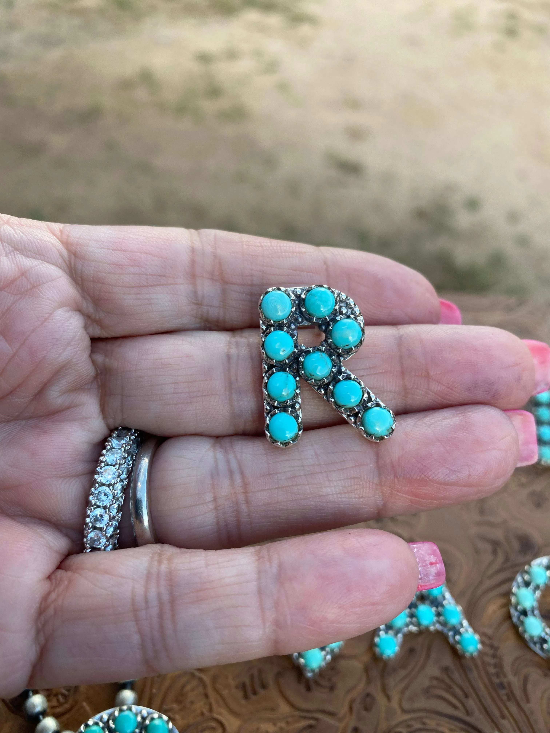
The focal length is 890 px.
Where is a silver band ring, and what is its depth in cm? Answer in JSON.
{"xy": [109, 490], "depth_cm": 15.3}
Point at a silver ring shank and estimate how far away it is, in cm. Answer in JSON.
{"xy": [142, 493], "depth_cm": 15.4}
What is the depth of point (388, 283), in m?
0.17
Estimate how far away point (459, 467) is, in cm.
15.3
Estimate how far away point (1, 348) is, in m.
0.16
